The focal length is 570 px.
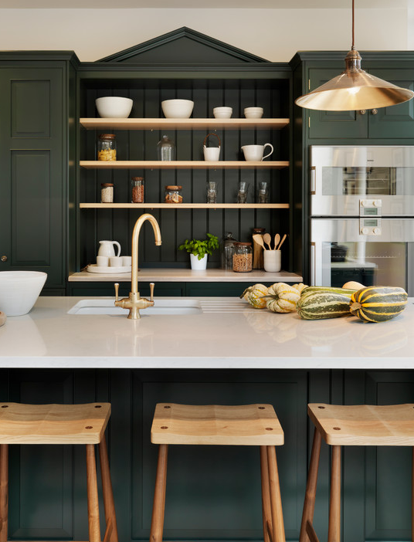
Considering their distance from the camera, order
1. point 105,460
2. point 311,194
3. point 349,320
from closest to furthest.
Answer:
point 105,460 < point 349,320 < point 311,194

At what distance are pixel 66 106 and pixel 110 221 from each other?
926 mm

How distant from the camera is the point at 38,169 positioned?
353 centimetres

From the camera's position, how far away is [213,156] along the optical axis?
387 cm

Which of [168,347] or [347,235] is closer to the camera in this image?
[168,347]

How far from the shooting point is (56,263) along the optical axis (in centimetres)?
354

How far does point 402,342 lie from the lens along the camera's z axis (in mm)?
1681

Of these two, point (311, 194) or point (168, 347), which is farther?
point (311, 194)

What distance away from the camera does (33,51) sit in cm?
344

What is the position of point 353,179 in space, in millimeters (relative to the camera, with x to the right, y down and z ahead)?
(912, -572, 3578)

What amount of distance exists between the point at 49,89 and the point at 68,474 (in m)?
2.45

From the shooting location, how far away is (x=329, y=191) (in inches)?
140

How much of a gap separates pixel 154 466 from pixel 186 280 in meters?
1.71

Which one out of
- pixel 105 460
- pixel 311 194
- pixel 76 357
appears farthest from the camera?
pixel 311 194

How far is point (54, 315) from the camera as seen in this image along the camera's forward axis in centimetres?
211

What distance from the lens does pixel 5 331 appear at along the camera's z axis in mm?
1784

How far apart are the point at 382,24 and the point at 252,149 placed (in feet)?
4.45

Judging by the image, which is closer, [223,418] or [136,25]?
[223,418]

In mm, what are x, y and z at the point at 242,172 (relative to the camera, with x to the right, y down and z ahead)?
(255, -719, 4142)

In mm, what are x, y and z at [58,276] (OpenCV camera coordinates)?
(-938, 32, 3536)

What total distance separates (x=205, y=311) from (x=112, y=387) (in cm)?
49

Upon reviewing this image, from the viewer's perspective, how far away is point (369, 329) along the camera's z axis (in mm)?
1894

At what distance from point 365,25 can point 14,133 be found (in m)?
2.58
